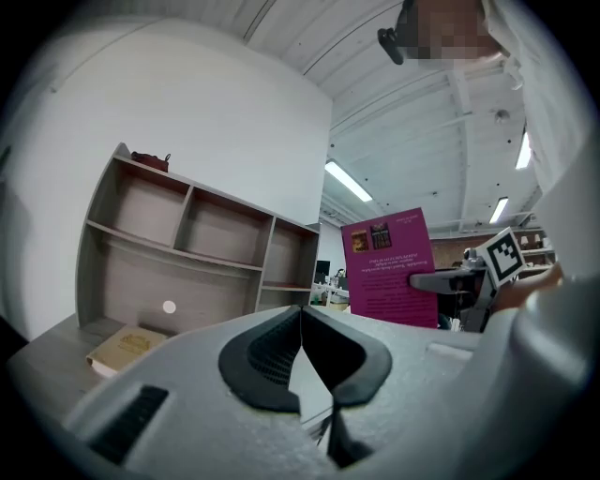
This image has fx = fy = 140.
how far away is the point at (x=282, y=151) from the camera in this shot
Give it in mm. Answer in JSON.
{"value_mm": 753}
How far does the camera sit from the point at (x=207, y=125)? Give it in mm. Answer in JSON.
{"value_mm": 494}
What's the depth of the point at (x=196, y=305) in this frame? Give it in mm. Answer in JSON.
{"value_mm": 449}
